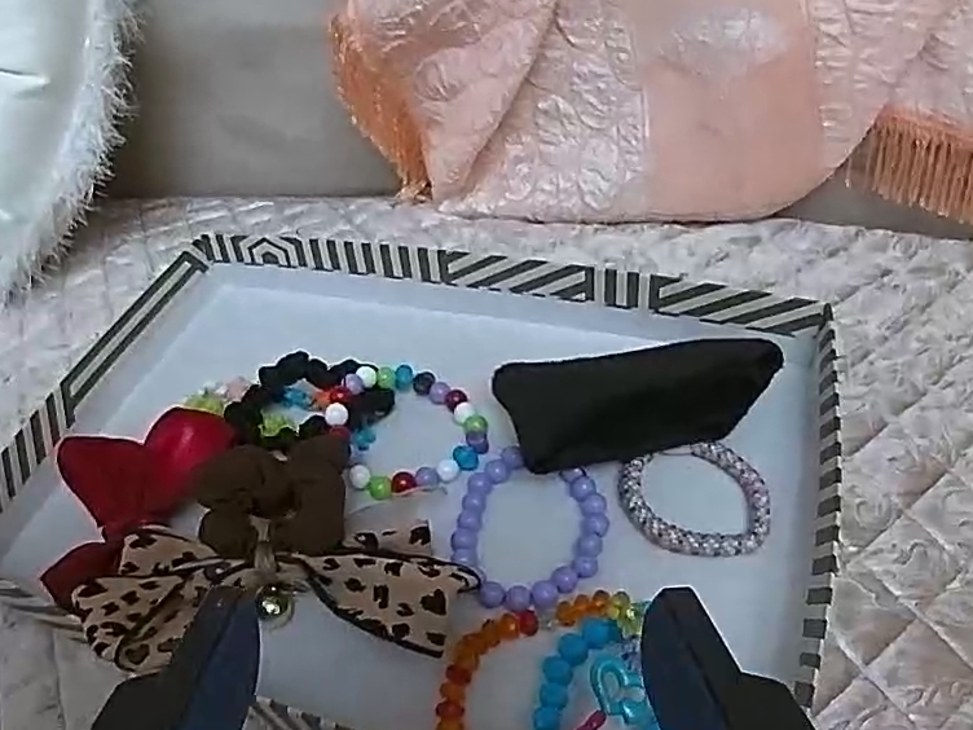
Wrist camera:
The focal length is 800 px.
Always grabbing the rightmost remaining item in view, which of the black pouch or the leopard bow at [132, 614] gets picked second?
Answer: the leopard bow
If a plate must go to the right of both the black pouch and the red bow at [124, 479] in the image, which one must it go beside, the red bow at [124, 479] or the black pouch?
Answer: the black pouch
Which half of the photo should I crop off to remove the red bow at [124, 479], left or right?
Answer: left
